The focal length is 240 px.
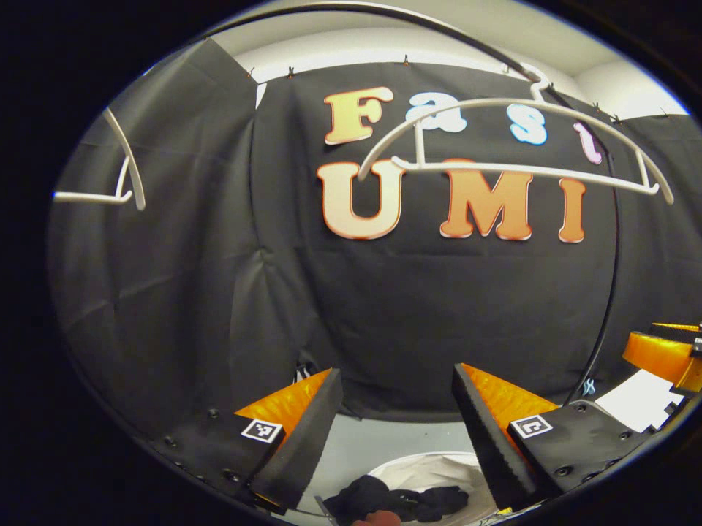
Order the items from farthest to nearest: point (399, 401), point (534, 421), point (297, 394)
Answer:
point (399, 401), point (297, 394), point (534, 421)

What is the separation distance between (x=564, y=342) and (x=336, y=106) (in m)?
1.423

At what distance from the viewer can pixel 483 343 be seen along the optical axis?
0.676m

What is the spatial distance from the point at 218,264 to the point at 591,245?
1.296 metres

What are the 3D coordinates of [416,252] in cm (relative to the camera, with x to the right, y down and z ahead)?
(20.5, -3.9, 71.5)

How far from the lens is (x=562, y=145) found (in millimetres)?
513

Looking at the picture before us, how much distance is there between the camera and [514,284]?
63.4cm

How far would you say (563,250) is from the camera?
0.569 meters

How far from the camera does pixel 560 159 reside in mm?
529

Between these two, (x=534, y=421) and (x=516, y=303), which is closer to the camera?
(x=534, y=421)

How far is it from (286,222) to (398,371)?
74.1cm

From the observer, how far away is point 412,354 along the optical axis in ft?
2.433

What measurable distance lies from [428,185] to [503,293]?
0.478 metres

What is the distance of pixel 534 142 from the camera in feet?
1.821

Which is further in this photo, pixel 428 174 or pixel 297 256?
pixel 297 256

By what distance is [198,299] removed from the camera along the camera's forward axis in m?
0.522

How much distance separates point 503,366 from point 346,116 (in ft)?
4.090

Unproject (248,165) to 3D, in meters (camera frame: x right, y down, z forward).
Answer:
(-0.427, -0.432, 0.796)

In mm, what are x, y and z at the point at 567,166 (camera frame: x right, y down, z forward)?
(790, -436, 524)

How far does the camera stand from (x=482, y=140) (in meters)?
0.617

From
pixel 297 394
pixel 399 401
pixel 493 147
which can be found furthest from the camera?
pixel 399 401

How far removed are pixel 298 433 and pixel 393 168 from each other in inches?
31.01

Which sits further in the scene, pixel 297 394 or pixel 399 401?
pixel 399 401
